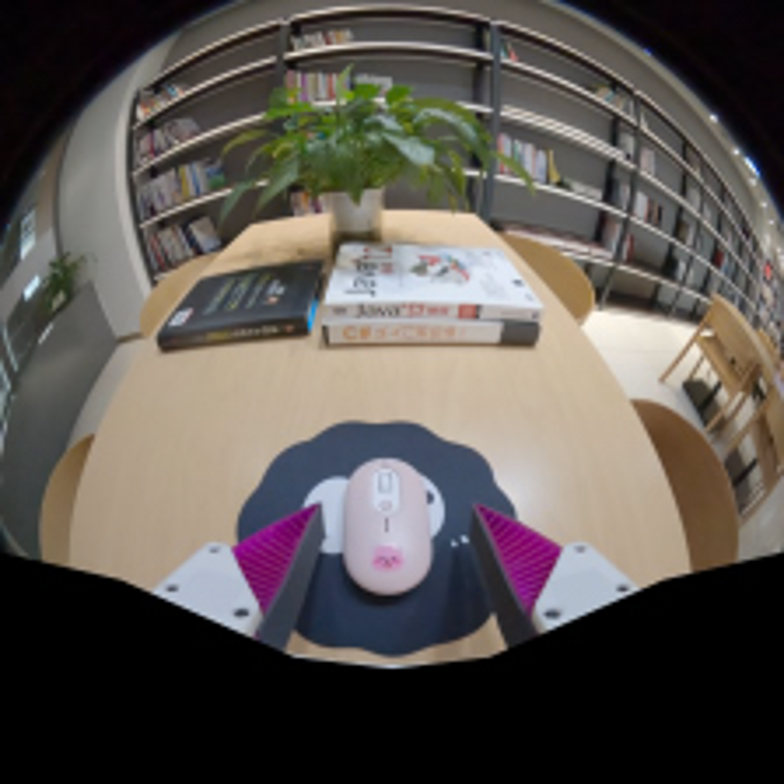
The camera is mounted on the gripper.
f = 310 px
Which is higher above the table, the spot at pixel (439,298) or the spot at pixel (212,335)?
spot at pixel (439,298)
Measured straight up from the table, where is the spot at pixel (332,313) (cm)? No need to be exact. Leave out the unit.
4
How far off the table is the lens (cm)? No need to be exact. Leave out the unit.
23
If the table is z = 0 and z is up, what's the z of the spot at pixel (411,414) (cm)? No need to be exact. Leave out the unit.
0
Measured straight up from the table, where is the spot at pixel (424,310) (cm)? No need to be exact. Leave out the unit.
4
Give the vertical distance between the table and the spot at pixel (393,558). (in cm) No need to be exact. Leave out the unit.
4
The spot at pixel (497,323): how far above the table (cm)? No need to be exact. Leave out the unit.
3
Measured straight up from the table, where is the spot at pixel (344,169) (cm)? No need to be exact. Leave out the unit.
19
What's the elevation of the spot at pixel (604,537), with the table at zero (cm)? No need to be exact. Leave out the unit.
0
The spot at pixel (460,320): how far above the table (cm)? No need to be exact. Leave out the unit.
3
